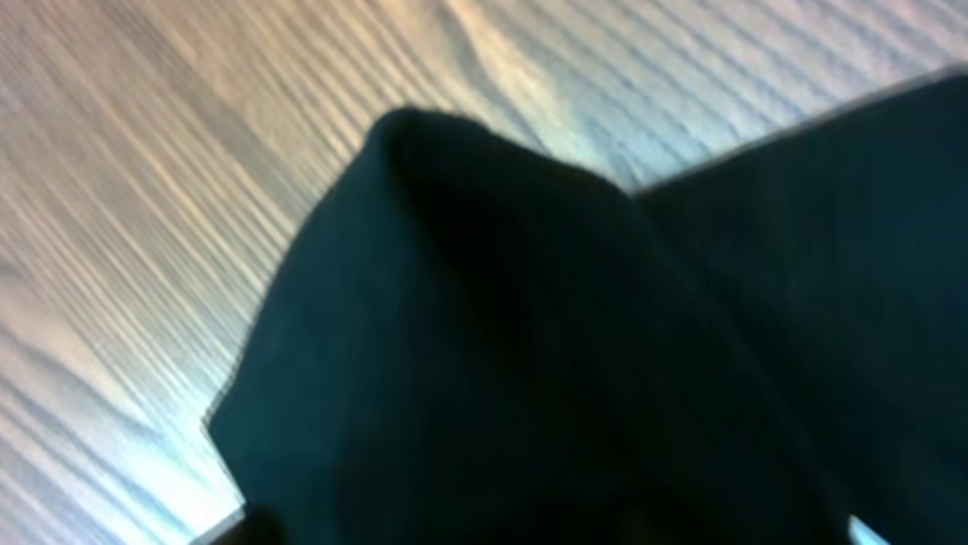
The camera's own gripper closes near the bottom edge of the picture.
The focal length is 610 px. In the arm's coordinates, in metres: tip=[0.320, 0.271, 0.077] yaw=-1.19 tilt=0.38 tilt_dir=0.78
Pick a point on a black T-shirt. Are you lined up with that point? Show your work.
Black T-shirt: at (568, 353)
Spot straight below the gripper: (492, 416)
Error right in the picture ≈ 0.020 m
Error up in the picture ≈ 0.018 m
Picture right, in the arm's axes = (cos(yaw), sin(yaw)) = (cos(-1.19), sin(-1.19)) = (0.372, -0.928)
Picture up, in the arm's axes = (-sin(yaw), cos(yaw)) = (0.928, 0.372)
Move = error right × picture right + error up × picture up = 0.020 × (0.372, -0.928) + 0.018 × (0.928, 0.372) = (0.024, -0.012) m
Goal = tip + move = (0.320, 0.271) + (0.024, -0.012) = (0.344, 0.259) m
Distance to move = √(0.024² + (-0.012)²) = 0.027 m
Lined up (within 0.02 m)? 0.027 ≥ 0.02, so no
